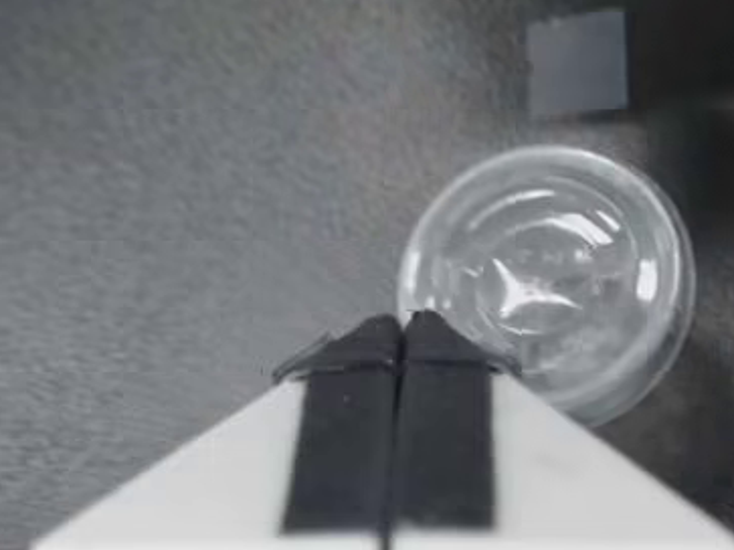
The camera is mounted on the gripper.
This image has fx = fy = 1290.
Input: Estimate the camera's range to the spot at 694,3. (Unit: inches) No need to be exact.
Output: It's 9 in away.
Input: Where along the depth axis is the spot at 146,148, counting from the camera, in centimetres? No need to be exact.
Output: Somewhere near 27 cm.
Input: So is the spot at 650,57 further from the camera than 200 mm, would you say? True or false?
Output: True
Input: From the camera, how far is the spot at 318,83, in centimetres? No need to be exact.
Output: I'd say 26 cm.
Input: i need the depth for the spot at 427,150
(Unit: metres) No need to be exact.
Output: Depth: 0.25 m.
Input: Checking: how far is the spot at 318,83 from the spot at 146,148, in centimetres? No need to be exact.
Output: Somewhere around 4 cm.
